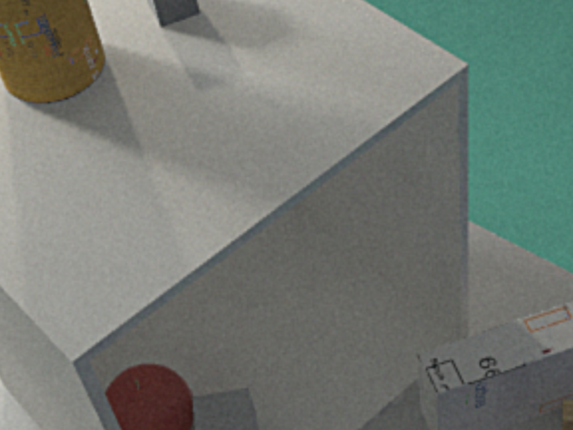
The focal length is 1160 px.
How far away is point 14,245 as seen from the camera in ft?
2.357

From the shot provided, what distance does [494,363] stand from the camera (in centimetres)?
90.0

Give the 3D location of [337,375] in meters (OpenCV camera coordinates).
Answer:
(0.044, 0.139, 1.004)

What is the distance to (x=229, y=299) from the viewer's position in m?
1.070

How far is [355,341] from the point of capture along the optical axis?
102.4 centimetres

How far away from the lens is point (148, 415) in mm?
924

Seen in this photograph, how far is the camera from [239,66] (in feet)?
2.622

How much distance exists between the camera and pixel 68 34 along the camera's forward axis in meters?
0.761

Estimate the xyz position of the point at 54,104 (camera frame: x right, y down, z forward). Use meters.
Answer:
(-0.159, -0.076, 0.797)

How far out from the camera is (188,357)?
1.035 m

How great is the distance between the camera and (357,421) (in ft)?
3.191
